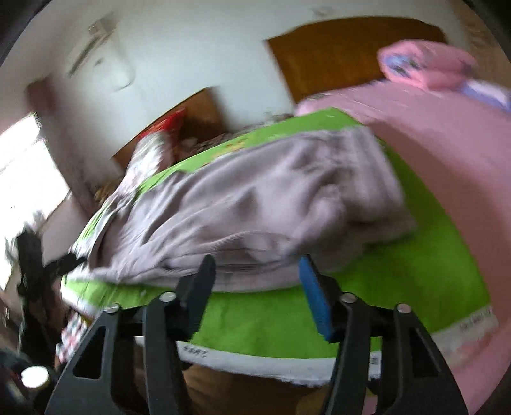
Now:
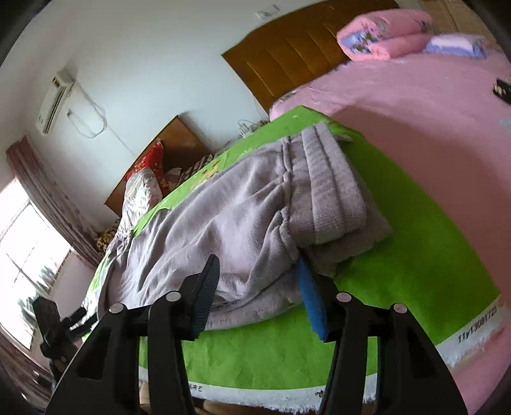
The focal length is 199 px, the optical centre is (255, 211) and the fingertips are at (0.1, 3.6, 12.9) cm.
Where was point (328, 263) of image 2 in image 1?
[362, 241]
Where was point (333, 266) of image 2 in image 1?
[363, 246]
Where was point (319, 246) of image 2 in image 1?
[358, 225]
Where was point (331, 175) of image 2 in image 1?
[376, 169]
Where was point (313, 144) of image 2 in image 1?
[358, 141]
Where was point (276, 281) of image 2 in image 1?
[321, 245]
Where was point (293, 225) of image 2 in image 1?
[344, 199]
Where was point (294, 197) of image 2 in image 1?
[344, 178]
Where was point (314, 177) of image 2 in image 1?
[360, 167]
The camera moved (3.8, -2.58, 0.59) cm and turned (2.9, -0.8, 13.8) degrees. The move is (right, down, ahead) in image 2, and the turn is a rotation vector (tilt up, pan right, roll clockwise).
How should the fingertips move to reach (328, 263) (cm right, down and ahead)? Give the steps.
Same point in image 1: (362, 241)
Lens distortion: too large to triangulate
Estimated depth: about 12.0 cm
Right of the camera: about 4.8 cm
Down from the camera: about 3.4 cm
Offset = (right, down, depth) - fingertips = (4.8, 3.4, 12.0) - (0.1, 3.6, 12.9) = (4.7, -0.2, -0.9) cm
Is that point where the fingertips would close? maybe
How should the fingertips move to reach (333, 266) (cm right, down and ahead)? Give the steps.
Same point in image 1: (363, 246)
Lens distortion: too large to triangulate
Estimated depth: about 12.1 cm
Right of the camera: about 5.2 cm
Down from the camera: about 3.7 cm
Offset = (right, down, depth) - fingertips = (5.2, 3.7, 12.1) - (0.1, 3.6, 12.9) = (5.1, 0.1, -0.8) cm
Is that point where the fingertips would close? no
